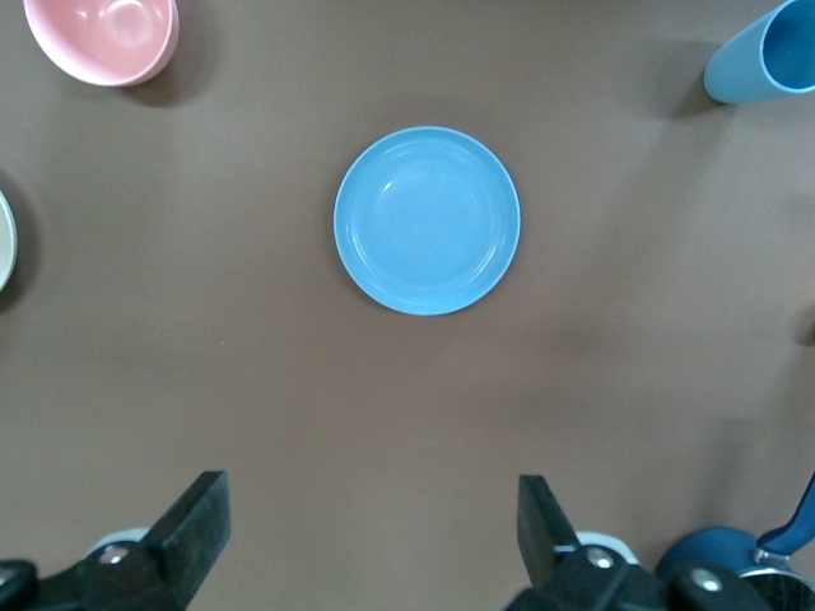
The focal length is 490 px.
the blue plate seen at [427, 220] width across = 20.1 cm
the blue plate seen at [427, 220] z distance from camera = 54.5 cm
